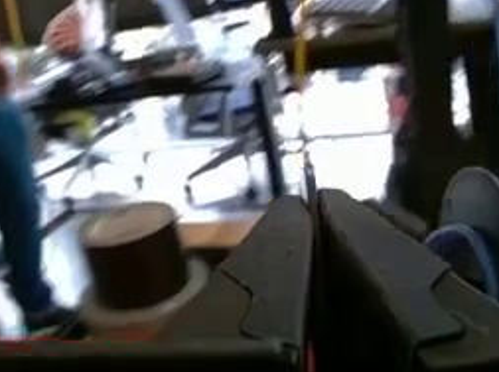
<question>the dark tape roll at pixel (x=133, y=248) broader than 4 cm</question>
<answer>Yes.</answer>
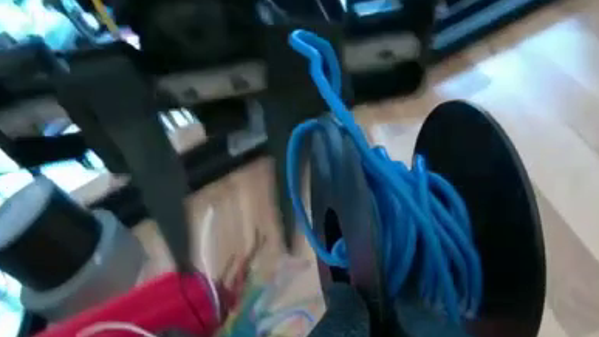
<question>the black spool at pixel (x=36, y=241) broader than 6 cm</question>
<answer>Yes.</answer>
